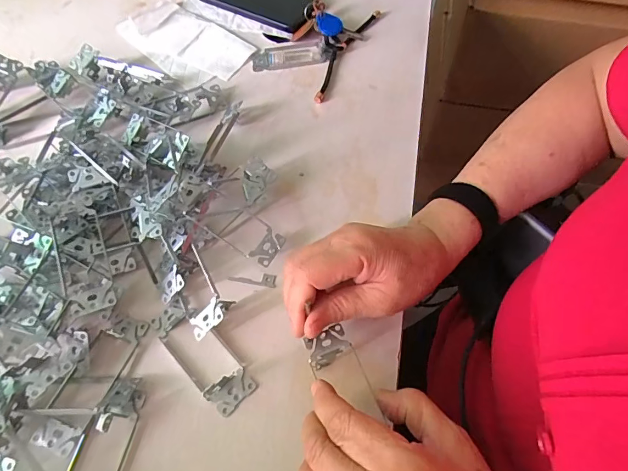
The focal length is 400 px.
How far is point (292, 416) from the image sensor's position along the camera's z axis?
0.301m

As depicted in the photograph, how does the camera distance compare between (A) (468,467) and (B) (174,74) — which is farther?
(B) (174,74)

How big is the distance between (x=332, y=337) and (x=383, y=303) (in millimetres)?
52

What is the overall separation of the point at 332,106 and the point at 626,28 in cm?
57.0

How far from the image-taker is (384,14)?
53.4cm

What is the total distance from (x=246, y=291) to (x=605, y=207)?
273mm

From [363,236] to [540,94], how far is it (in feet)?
0.743

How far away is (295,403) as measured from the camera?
306mm

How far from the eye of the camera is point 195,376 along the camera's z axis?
0.322 metres

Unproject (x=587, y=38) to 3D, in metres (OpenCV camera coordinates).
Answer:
(0.486, -0.350, 0.682)

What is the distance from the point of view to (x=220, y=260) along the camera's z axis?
1.216 feet

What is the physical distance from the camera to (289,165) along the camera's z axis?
0.424 metres

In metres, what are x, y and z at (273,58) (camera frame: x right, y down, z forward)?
(-0.050, -0.221, 0.491)

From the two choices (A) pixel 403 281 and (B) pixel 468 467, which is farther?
(A) pixel 403 281

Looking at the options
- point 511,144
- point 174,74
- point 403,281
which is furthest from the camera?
point 174,74

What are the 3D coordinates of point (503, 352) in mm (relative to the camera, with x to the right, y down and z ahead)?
(164, 102, 339)

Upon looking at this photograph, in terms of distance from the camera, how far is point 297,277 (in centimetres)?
27.9

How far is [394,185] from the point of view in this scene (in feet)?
1.329

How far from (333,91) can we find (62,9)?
0.394 meters

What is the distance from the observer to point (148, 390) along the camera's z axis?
12.53 inches

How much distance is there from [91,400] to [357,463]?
0.708ft

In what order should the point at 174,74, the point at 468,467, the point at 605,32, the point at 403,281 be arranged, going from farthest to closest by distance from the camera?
the point at 605,32 → the point at 174,74 → the point at 403,281 → the point at 468,467

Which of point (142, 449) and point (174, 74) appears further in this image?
point (174, 74)
